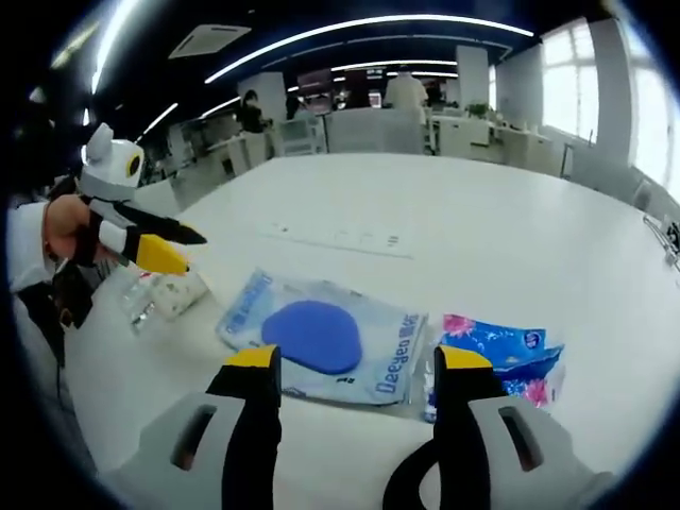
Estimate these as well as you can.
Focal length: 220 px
How far are point 540,235 and point 247,321 from each other? Give it in inches. Digits only.
19.3
Check the photo: how much farther is point 442,87 than point 176,260? Give it in inches. Digits only.
149.5
For this image, determine the depth of point 540,235. Give it in inches. Digits only.
12.3
Checking: how far is point 442,87 from point 387,69? Give it in inches. Digits only.
98.7
What's the range from the camera to point 387,69? Give it in inches. Digits only.
95.0
depth from camera for point 247,321
Give it in inches. Digits only.
9.0
